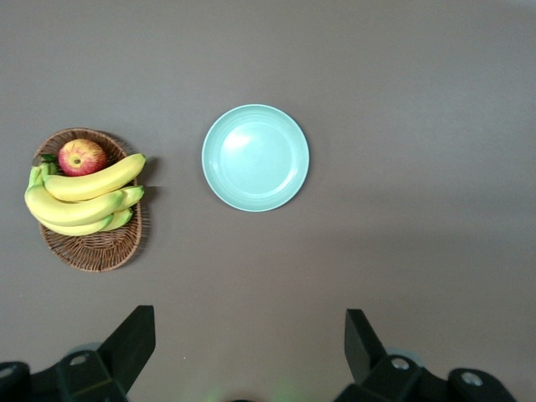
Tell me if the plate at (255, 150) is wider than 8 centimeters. Yep
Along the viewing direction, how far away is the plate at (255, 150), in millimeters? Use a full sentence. From the viewpoint of this photo, the plate at (255, 150) is 621 millimeters away.
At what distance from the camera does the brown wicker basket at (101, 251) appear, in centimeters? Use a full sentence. The estimated depth of the brown wicker basket at (101, 251) from the camera is 65.8 centimeters.
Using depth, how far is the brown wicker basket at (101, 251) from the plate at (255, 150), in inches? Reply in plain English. Straight-line distance, the brown wicker basket at (101, 251) to the plate at (255, 150): 14.8 inches.
